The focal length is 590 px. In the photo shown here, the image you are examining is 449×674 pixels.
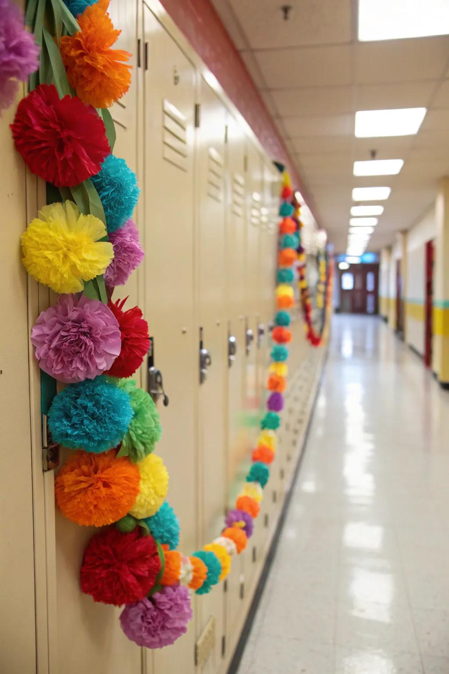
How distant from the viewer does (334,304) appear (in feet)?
105

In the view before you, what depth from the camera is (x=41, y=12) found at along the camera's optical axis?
0.97 metres

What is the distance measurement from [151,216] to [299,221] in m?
3.36

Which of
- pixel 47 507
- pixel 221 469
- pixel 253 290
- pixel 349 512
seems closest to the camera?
pixel 47 507

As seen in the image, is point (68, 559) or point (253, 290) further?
point (253, 290)

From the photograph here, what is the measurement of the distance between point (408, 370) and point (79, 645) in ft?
33.6

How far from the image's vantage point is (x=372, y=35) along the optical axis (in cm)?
364

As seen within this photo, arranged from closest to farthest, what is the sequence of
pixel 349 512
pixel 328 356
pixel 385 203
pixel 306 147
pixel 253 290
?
1. pixel 253 290
2. pixel 349 512
3. pixel 306 147
4. pixel 385 203
5. pixel 328 356

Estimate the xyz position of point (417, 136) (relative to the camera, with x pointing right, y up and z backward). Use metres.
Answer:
(1.98, 2.06, -6.10)

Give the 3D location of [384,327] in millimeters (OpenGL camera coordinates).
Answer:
(6113, 376, -22625)

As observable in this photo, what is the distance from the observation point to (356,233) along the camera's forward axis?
16594 millimetres

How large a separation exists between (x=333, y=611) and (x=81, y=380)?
240cm

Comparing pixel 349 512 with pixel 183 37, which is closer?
pixel 183 37

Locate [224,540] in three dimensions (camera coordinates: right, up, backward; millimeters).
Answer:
(-1, -714, -2080)

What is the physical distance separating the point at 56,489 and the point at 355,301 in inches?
1247

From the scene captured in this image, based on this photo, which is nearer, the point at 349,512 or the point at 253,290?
the point at 253,290

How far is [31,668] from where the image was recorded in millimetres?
1010

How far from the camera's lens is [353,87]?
4.61m

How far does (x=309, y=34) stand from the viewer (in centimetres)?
362

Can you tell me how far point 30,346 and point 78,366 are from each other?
86 mm

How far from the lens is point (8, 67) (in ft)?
2.49

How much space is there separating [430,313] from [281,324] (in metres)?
8.58

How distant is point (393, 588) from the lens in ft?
10.2
